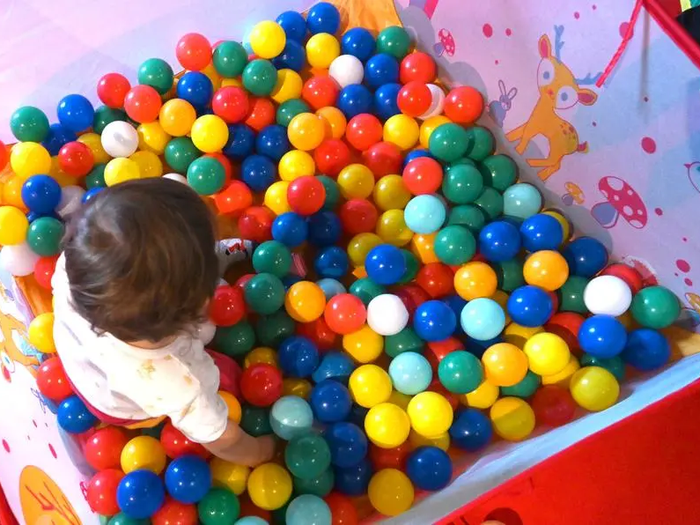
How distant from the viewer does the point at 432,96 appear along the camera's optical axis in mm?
1369

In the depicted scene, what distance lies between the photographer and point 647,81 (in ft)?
3.25

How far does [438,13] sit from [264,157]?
1.40ft

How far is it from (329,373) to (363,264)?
0.75ft

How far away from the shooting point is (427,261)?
129 centimetres

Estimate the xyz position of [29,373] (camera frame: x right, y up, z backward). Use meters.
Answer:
(-0.50, -0.17, -1.11)

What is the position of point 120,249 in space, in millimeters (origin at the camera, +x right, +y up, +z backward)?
(-224, 12, -694)

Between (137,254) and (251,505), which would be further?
(251,505)

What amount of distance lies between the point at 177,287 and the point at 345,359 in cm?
49

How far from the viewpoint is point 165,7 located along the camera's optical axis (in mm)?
1373

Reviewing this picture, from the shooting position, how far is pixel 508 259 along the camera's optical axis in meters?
1.26

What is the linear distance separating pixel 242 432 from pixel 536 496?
51cm

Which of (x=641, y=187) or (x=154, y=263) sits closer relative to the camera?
(x=154, y=263)

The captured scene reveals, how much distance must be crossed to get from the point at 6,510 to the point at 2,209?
0.50 meters

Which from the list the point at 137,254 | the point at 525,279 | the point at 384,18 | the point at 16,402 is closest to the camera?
the point at 137,254

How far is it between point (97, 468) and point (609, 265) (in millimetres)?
925

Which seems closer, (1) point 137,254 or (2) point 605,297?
(1) point 137,254

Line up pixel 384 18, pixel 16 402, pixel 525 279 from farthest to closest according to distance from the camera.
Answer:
pixel 384 18 > pixel 525 279 > pixel 16 402

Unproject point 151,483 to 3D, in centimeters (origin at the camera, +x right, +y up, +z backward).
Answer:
(-28, -32, -102)

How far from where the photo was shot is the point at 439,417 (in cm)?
110

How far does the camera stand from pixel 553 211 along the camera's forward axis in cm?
133

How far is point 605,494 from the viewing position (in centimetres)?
120

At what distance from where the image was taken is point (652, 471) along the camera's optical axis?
121cm
